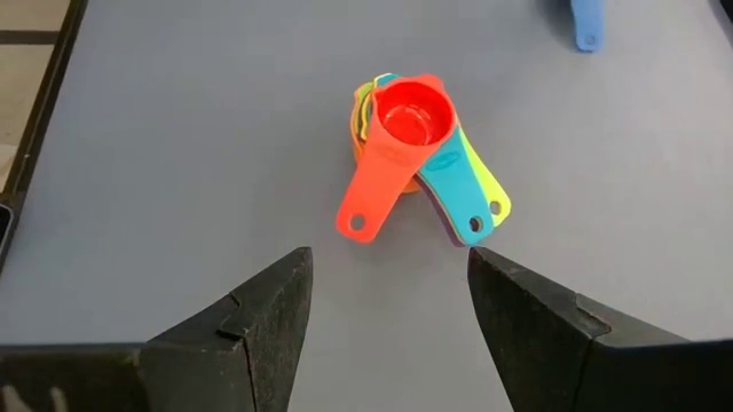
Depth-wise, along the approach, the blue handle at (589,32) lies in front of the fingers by 35 cm.
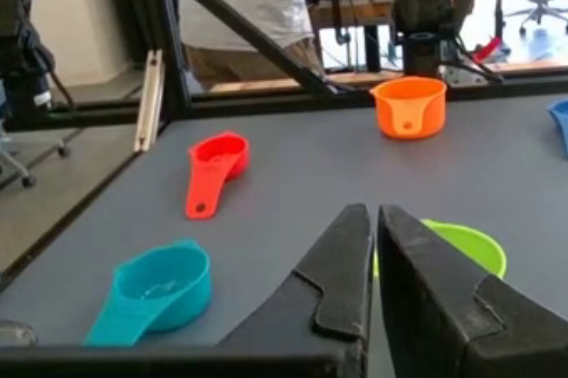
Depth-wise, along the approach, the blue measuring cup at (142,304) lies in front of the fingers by 20 cm.
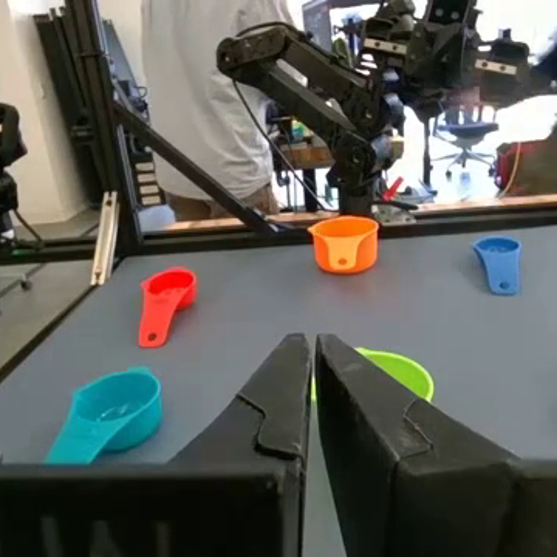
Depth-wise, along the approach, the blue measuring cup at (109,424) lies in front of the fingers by 20 cm.
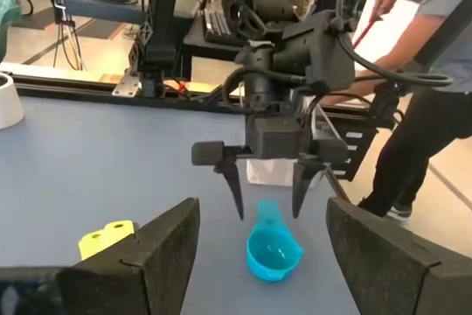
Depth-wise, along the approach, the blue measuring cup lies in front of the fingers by 21 cm.
